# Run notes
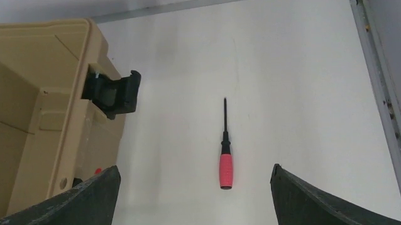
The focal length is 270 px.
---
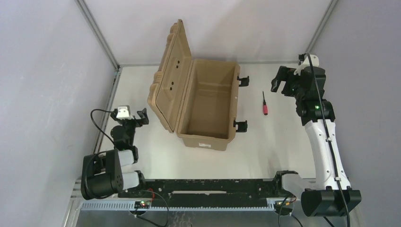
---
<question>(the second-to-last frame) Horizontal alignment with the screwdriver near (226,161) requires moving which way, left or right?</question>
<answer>Horizontally, the screwdriver near (226,161) is offset from the gripper to the right.</answer>
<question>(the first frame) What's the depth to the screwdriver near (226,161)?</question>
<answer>Looking through the camera, the screwdriver near (226,161) is about 435 mm away.</answer>
